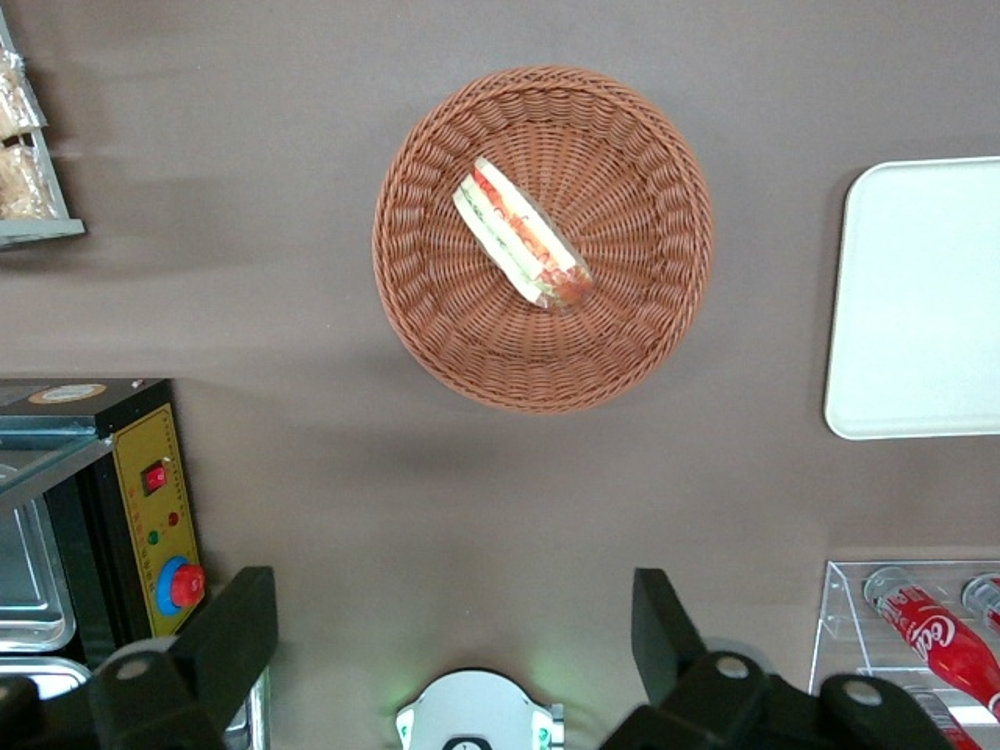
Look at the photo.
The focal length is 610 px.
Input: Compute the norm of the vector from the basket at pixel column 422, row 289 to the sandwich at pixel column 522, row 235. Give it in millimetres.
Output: Around 133 mm, point to point.
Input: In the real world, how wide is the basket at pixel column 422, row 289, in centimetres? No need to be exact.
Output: Probably around 29 cm.
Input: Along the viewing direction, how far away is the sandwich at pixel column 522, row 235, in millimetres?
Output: Around 476 mm.
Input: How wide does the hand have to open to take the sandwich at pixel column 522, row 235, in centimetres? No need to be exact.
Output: Best guess: 5 cm.
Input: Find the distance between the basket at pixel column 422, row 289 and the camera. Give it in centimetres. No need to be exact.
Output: About 57 cm.
